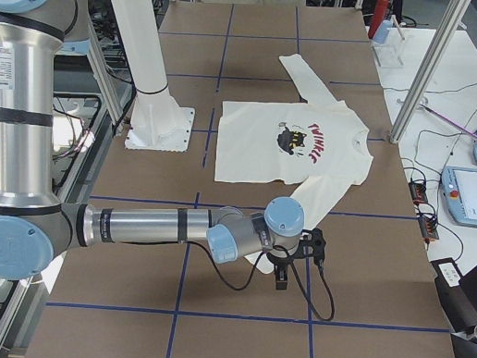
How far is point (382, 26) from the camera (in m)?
1.954
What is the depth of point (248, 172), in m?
1.340
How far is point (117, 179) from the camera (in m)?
1.316
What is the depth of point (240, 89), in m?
1.668
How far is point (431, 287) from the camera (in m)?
1.068
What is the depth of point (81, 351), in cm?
95.6
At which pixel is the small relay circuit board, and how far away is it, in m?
(418, 191), 1.373 m
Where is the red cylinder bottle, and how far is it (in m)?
(378, 15), 2.005 m
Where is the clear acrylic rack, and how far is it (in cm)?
(387, 44), 195.8 cm
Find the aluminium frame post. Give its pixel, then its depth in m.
(455, 15), 1.011 m
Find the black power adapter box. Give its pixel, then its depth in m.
(458, 304), 1.076 m
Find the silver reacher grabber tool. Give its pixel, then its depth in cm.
(476, 137), 157.8 cm
